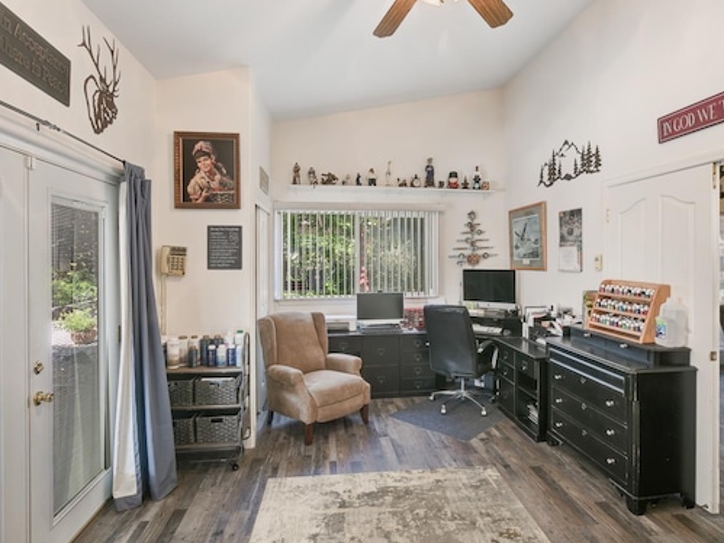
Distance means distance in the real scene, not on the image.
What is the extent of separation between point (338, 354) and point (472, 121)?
3142 millimetres

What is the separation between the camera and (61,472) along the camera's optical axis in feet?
7.93

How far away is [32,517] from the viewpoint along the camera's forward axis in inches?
84.5

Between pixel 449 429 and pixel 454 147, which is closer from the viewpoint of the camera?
pixel 449 429

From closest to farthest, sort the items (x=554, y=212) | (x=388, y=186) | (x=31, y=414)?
(x=31, y=414) → (x=554, y=212) → (x=388, y=186)

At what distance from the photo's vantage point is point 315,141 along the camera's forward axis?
4997 millimetres

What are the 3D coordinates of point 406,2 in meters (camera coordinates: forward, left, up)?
(2.17, -0.23, 1.36)

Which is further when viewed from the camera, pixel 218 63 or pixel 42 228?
pixel 218 63

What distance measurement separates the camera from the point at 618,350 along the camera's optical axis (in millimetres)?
2706

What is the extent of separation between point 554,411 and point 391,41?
3.13 meters

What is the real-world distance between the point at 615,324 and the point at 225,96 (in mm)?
3295

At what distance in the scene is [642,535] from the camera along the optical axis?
7.29 ft

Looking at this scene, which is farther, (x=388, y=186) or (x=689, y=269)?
(x=388, y=186)

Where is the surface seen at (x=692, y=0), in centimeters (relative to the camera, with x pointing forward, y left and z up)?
(234, -193, 157)

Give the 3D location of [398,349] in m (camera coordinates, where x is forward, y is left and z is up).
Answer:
(4.67, -0.40, -0.83)

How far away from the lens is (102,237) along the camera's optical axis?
9.09 feet

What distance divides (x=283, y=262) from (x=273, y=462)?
2268mm

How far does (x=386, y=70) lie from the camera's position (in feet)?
12.9

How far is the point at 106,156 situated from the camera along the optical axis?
268 centimetres

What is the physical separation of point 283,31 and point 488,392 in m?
3.88

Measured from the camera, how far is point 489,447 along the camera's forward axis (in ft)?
11.1

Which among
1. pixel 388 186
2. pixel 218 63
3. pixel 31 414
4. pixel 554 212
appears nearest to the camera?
pixel 31 414

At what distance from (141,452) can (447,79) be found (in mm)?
4147
